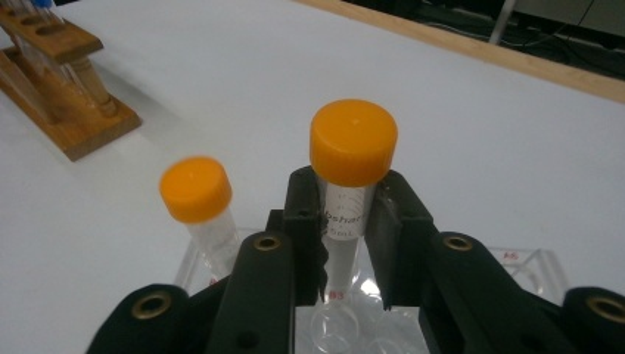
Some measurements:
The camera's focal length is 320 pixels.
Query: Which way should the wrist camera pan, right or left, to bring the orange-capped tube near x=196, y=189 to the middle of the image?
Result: Left
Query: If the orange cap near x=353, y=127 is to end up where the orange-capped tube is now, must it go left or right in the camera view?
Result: Left
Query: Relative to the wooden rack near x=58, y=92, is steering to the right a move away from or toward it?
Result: Away from
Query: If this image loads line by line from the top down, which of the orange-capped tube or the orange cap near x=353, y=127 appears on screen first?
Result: The orange cap
